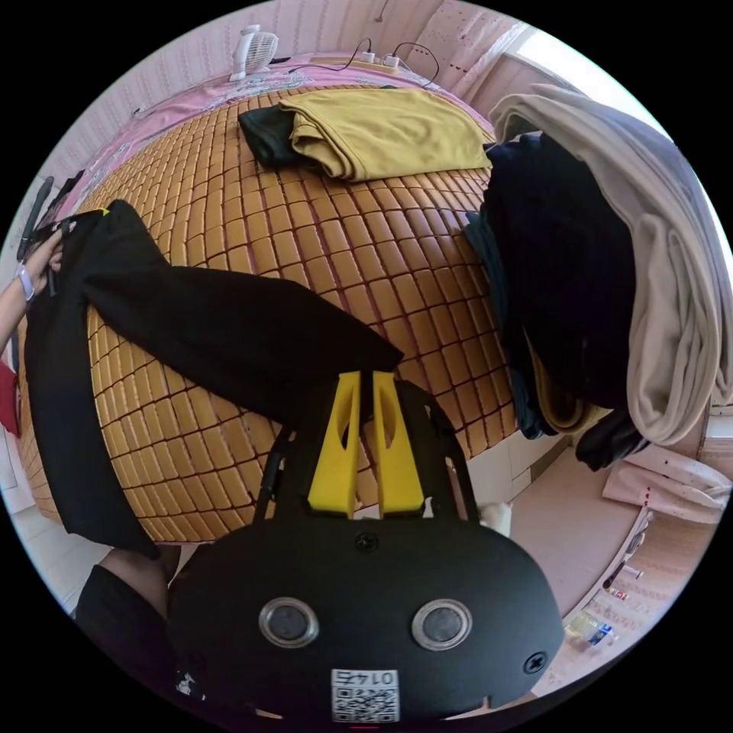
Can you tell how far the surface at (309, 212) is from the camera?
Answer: 209 mm.
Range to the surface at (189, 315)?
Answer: 175 mm.
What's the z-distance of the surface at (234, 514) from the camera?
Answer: 182 mm.
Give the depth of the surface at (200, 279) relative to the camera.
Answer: 177 mm.
